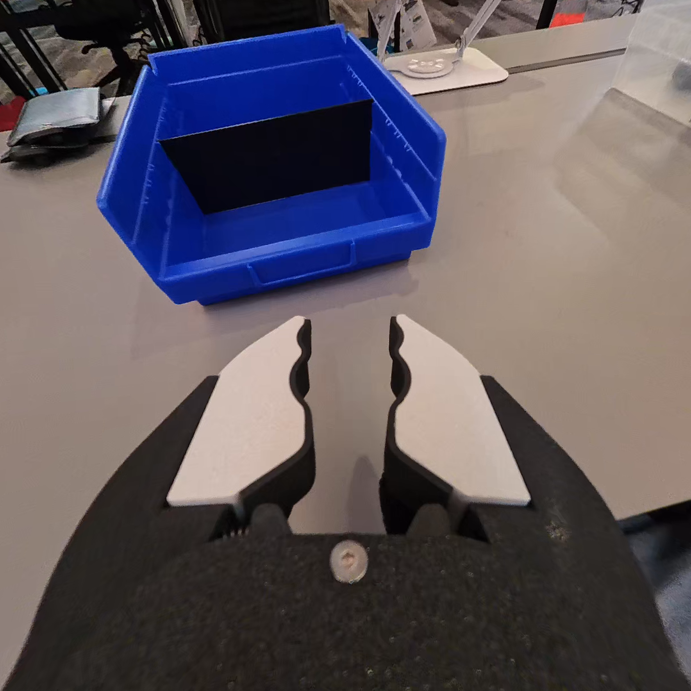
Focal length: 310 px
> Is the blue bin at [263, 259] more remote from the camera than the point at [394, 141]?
no
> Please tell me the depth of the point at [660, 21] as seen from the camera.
0.355 m
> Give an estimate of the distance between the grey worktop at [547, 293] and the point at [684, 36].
0.385 m
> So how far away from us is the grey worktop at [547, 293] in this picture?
0.247 m
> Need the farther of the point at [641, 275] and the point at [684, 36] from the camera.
the point at [684, 36]
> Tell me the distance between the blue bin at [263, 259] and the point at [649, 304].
0.291 m
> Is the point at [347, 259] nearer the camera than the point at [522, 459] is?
no
